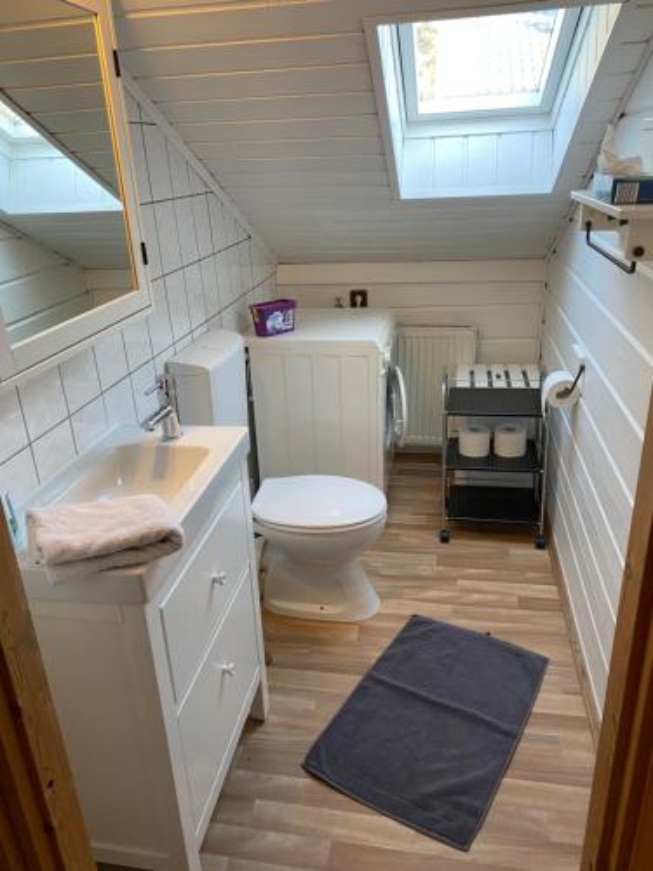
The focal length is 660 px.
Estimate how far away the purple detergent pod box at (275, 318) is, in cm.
268.6
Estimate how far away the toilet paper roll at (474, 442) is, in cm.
282.8
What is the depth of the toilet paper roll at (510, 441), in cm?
279.7
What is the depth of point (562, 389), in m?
2.22
